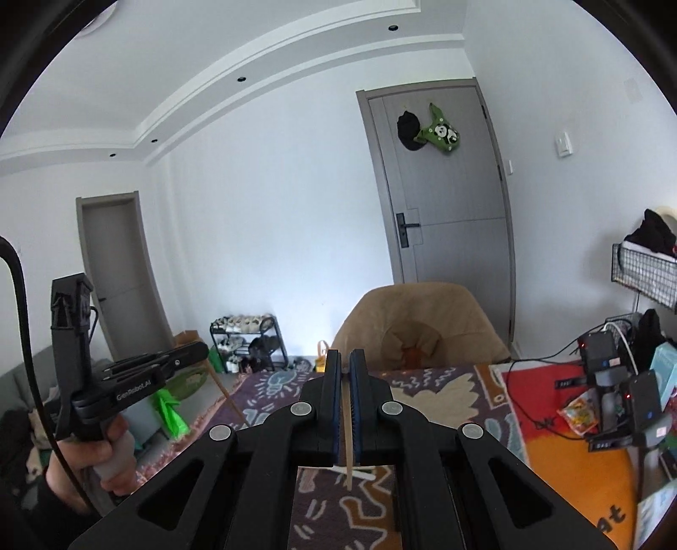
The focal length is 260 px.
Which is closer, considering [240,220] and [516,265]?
[516,265]

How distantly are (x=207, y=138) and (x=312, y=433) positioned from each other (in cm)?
256.8

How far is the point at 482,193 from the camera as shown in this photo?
144.8 cm

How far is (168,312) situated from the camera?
242.5 cm

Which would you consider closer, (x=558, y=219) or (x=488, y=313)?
(x=558, y=219)

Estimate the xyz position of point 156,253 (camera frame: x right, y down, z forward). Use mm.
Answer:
(-2018, -415, 2290)

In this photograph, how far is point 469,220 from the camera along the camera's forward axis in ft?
5.018

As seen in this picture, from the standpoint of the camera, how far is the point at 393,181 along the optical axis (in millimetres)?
1587

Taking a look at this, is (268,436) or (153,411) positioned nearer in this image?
(268,436)

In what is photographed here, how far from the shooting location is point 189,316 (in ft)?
8.178

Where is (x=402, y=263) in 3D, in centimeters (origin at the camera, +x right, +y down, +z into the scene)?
(40.7, -19.0, 173.5)

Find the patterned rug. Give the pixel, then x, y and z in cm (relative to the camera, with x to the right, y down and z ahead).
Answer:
(427, 391), at (18.9, 22.3, 52.7)

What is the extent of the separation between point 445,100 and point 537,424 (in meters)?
1.836

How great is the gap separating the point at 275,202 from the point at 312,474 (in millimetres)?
1839

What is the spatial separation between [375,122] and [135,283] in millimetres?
2686

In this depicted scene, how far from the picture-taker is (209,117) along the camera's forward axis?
1690 mm

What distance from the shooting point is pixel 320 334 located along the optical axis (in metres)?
2.089

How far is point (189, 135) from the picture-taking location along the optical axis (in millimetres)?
1860

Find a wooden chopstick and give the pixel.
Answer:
(349, 427)
